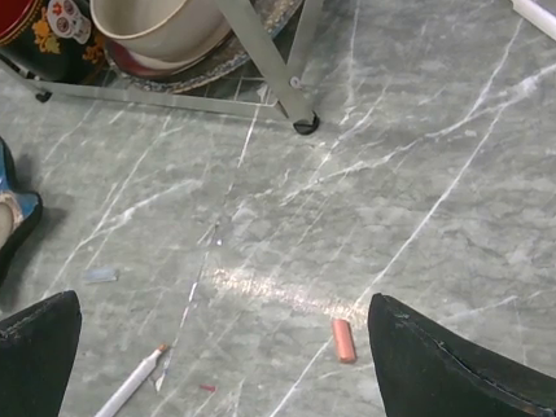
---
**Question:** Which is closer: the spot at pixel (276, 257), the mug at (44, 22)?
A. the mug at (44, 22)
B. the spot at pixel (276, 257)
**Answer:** B

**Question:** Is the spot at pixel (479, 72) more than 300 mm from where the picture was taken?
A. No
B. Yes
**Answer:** B

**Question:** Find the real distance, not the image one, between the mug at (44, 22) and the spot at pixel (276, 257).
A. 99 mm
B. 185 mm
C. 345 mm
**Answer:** C

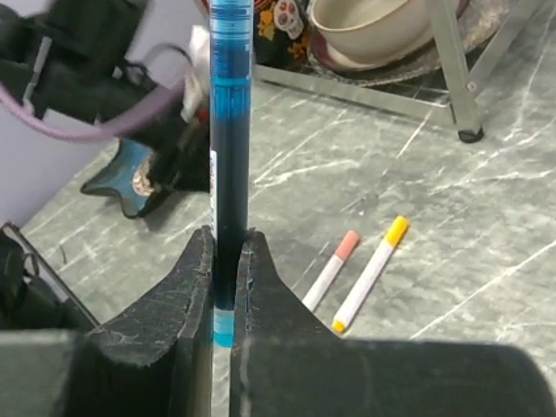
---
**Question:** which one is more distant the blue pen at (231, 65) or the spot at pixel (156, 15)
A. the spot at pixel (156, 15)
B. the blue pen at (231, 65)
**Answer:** A

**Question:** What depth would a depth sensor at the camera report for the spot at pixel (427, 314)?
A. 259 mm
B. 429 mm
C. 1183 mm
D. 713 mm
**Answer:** B

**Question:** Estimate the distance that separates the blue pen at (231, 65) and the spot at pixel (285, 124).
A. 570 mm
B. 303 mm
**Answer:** A

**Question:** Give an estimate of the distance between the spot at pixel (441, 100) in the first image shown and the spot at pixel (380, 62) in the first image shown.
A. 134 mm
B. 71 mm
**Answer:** B

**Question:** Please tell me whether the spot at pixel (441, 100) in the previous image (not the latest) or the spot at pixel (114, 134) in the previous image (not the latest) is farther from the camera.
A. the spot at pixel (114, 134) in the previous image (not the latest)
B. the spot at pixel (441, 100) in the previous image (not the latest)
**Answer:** A

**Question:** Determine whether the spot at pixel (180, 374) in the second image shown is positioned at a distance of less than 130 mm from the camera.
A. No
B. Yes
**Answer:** B

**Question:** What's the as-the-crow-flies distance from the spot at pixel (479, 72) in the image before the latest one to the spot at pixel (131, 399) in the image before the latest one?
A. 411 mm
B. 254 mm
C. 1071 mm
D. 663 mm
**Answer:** A

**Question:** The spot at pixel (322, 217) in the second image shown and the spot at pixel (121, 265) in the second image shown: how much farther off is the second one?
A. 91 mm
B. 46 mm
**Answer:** A

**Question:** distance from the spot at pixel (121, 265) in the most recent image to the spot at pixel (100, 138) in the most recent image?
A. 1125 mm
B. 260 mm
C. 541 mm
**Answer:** B

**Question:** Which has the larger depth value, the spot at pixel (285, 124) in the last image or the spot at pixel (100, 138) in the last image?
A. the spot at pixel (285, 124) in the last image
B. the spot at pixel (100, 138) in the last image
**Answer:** A

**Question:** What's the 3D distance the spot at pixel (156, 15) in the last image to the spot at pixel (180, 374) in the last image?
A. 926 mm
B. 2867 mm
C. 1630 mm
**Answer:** A

